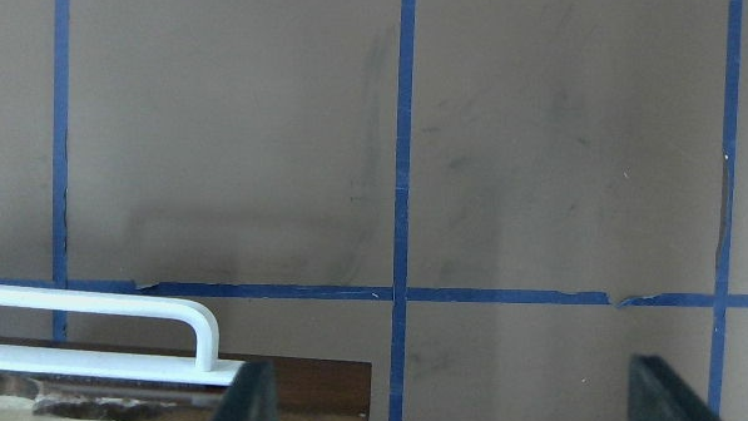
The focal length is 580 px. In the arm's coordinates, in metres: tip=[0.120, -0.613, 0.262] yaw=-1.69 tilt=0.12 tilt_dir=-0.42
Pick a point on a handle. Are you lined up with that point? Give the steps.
Handle: pixel (51, 300)
Going straight down, the gripper lands at: (410, 242)
Gap right in the picture: about -0.173 m
Gap up in the picture: about -0.003 m
Picture right, in the arm's axes = (cos(yaw), sin(yaw)) = (cos(-1.69), sin(-1.69)) = (-0.119, -0.993)
Picture up, in the arm's axes = (-sin(yaw), cos(yaw)) = (0.993, -0.119)
Move = gap right * picture right + gap up * picture up = -0.173 * (-0.119, -0.993) + (-0.003) * (0.993, -0.119) = (0.018, 0.172) m
New position = tip + move = (0.120, -0.613) + (0.018, 0.172) = (0.138, -0.441) m
Distance to move = sqrt(0.018^2 + 0.172^2) = 0.173 m
Lined up (within 0.02 m)? 0.173 >= 0.02, so no
